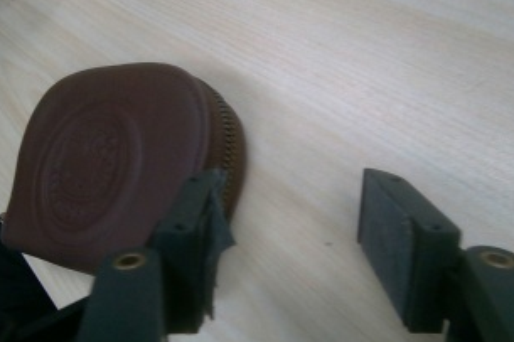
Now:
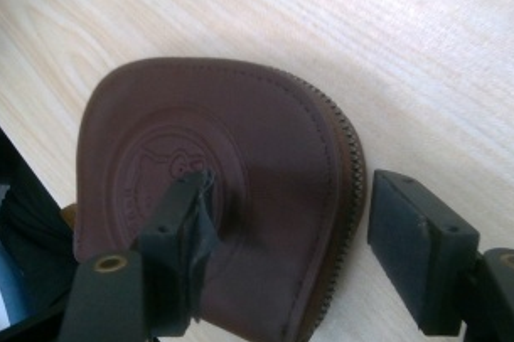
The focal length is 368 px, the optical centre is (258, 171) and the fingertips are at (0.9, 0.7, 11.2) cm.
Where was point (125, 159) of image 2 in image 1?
[56, 146]
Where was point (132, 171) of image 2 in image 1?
[61, 154]
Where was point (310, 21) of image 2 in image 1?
[208, 46]
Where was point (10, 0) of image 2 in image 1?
out of view
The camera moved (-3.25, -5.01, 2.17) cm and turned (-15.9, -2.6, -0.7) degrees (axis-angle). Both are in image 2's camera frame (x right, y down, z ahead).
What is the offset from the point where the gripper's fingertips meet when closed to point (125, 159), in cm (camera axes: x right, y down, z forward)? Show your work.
Match in image 1: (56, 146)
Lens distortion: small
Corrected for the turn = (56, 146) rotated by (15.9, 2.6, 0.7) degrees = (67, 38)
Disparity in y = 38 - 159 = -121 px
Pixels from centre = 38 - 171 = -133 px
Depth = (focal length * move down - pixels from centre * move ahead) / disparity = (368 * (-5.01) - (-133) * 2.17) / (-121) = (-1843.68 - (-288.61)) / (-121) = -1555.07 / (-121) = 12.9 cm
Right of the camera = (x - centre x) * depth / focal length = (125 - 258) * 12.9 / 368 = -4.7 cm
Down from the camera = (y - centre y) * depth / focal length = (159 - 171) * 12.9 / 368 = -0.4 cm
Offset = (right, down, depth) - fingertips = (-4.7, -0.4, 12.9) - (0.9, 0.7, 11.2) = (-5.6, -1.1, 1.7) cm
Between the fingers? no
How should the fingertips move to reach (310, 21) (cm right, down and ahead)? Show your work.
Match in image 1: (208, 46)
Lens distortion: small
Corrected for the turn = (208, 46) rotated by (15.9, 2.6, 0.7) degrees = (221, -83)
Disparity in y = -83 - 21 = -104 px
Pixels from centre = -83 - 171 = -254 px
Depth = (focal length * move down - pixels from centre * move ahead) / disparity = (368 * (-5.01) - (-254) * 2.17) / (-104) = (-1843.68 - (-551.18)) / (-104) = -1292.5 / (-104) = 12.4 cm
Right of the camera = (x - centre x) * depth / focal length = (310 - 258) * 12.4 / 368 = 1.8 cm
Down from the camera = (y - centre y) * depth / focal length = (21 - 171) * 12.4 / 368 = -5.1 cm
Offset = (right, down, depth) - fingertips = (1.8, -5.1, 12.4) - (0.9, 0.7, 11.2) = (0.9, -5.8, 1.2) cm
Between the fingers? no
